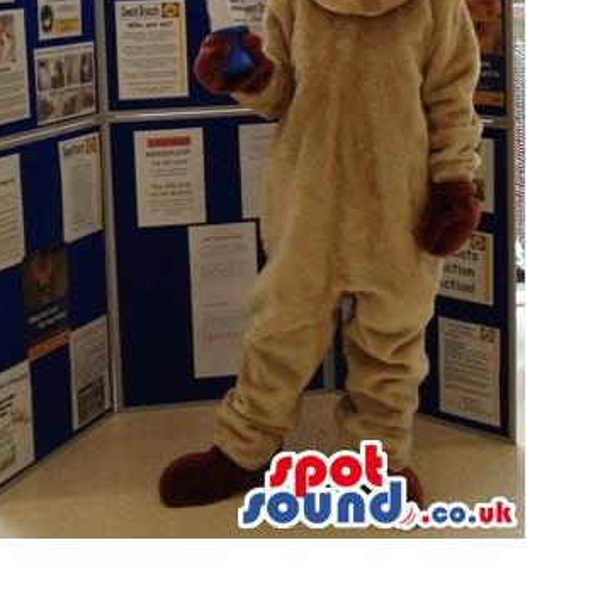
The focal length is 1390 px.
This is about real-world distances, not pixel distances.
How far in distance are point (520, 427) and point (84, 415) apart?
42.7 inches

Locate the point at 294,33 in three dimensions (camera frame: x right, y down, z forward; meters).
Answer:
(0.00, -0.54, 2.84)

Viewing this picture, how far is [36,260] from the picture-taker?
3.29m

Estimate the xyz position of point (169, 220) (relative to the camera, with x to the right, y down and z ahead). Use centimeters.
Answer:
(-33, -20, 356)

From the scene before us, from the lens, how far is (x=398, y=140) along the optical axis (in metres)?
2.83

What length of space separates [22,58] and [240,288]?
87cm

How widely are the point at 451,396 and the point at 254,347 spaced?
691 millimetres

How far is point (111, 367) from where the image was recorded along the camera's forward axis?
363 centimetres

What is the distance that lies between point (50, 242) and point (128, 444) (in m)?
0.54

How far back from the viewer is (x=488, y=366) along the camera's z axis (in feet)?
11.4

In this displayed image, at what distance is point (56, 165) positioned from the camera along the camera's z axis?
3307 mm

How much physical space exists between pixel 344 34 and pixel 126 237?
3.29ft

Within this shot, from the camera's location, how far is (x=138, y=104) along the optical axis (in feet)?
11.3

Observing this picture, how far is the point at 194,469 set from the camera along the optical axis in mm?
3124

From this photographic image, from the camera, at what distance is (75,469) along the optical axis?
3.34 meters

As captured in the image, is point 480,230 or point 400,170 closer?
point 400,170

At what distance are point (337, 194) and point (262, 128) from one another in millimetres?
667

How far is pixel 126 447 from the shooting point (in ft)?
11.3

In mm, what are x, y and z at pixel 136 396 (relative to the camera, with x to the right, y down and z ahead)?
(-419, 263, 3670)

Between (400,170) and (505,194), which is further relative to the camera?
(505,194)
